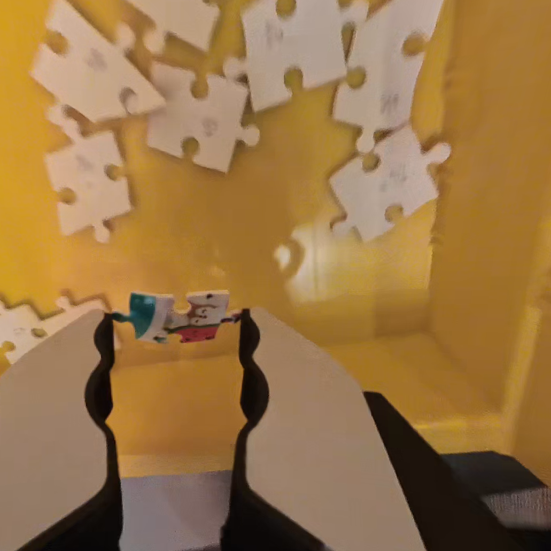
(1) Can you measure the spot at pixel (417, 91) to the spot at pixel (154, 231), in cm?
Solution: approx. 9 centimetres
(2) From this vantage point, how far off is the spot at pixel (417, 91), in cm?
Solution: approx. 15 centimetres
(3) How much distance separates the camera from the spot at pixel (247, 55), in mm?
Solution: approx. 139 millimetres
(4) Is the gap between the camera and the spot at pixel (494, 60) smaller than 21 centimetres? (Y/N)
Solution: Y
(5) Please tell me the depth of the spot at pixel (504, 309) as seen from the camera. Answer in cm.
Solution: approx. 14 centimetres
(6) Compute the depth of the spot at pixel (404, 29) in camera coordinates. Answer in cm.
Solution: approx. 14 centimetres
